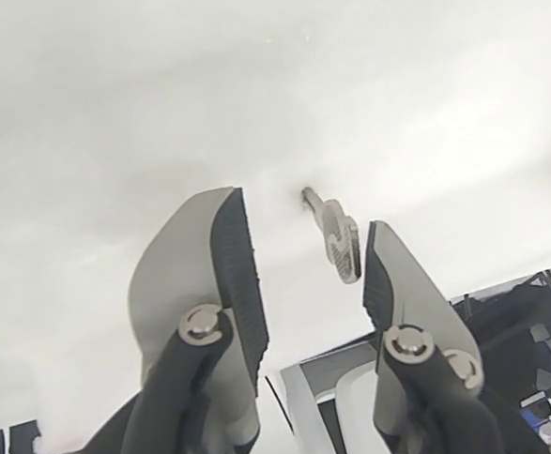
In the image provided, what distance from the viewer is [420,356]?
8.4 centimetres

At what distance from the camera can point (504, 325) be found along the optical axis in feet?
6.185

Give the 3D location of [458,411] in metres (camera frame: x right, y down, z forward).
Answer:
(0.031, 0.031, 0.073)

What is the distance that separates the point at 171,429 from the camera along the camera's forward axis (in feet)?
0.244

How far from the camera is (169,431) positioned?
0.243 feet

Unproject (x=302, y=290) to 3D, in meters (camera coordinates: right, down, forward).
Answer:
(0.014, 0.033, 0.232)

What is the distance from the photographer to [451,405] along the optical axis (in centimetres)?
7.4

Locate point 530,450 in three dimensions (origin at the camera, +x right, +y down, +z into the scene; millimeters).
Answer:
(42, 37, 70)

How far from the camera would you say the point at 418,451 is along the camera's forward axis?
0.073m

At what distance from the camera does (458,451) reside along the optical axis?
0.066 metres

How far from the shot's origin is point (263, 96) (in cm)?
12.8

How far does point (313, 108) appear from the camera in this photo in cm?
13.7
